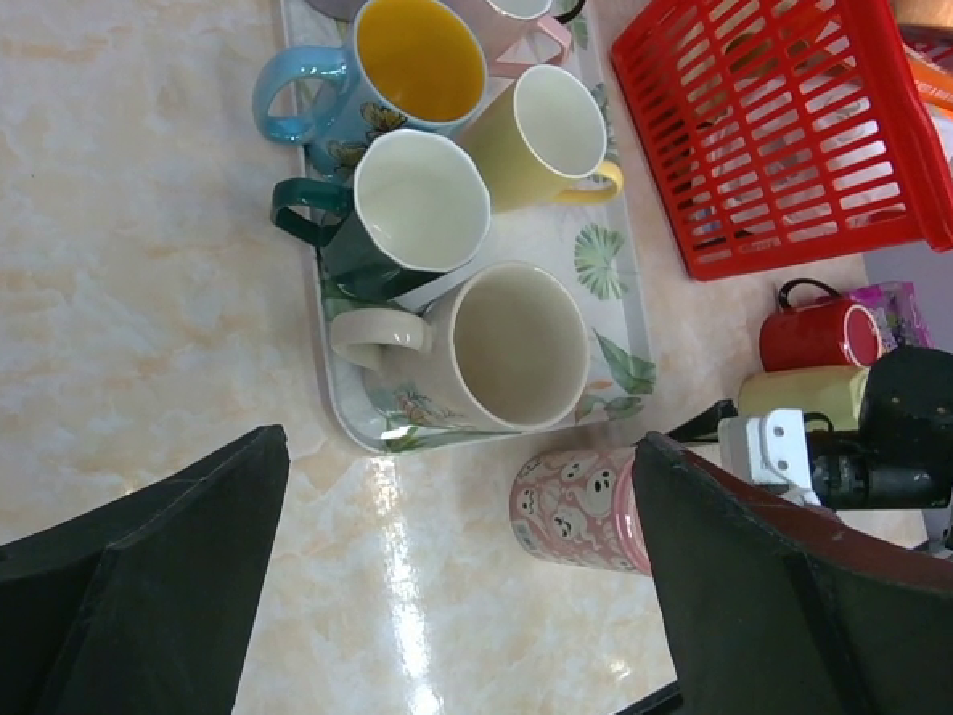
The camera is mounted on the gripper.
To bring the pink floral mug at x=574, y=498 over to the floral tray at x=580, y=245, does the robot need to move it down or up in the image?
up
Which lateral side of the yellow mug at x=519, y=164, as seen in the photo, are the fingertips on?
left
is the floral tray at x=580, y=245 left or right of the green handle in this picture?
right
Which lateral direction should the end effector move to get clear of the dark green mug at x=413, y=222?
right
